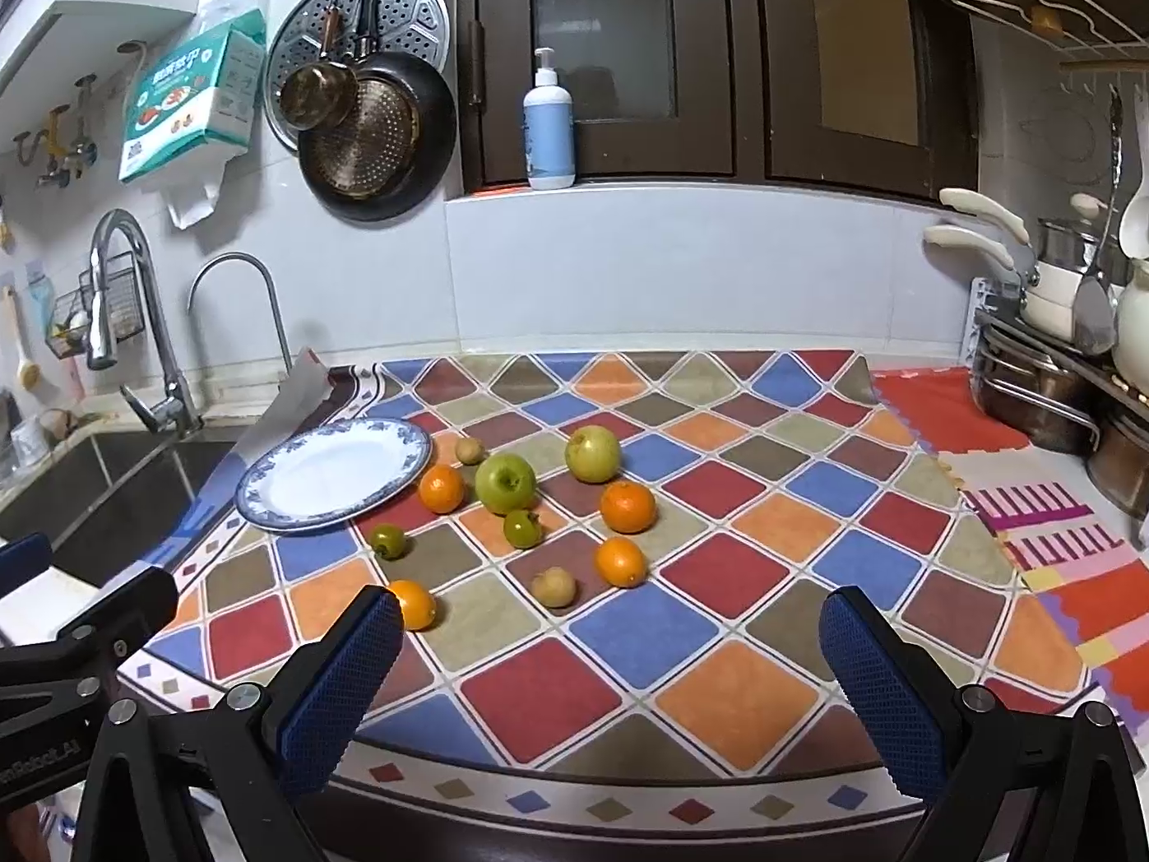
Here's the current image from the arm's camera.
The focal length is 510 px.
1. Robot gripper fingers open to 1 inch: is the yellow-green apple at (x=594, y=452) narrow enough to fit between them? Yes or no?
No
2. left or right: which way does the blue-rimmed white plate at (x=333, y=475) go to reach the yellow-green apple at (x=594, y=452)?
right
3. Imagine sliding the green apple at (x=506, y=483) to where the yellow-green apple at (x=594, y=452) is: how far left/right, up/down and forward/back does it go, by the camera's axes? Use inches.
right 2.7, up 0.9 and forward 1.4
